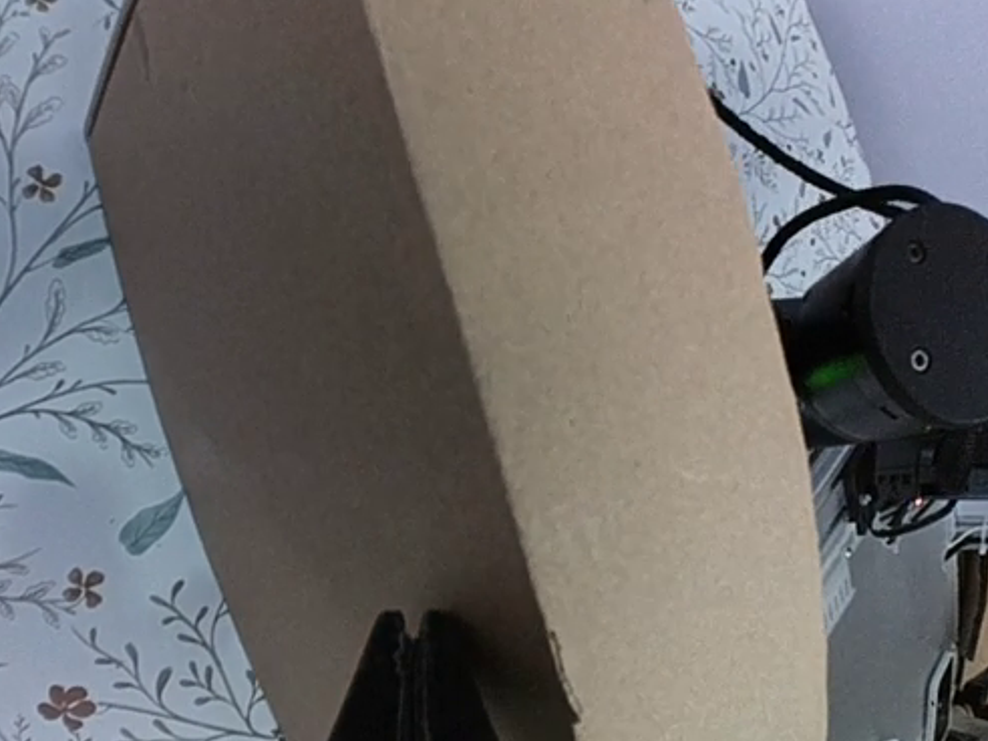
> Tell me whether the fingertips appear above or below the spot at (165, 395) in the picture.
Below.
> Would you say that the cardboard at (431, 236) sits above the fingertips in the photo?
Yes.
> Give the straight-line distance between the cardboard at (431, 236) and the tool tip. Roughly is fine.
6 cm.
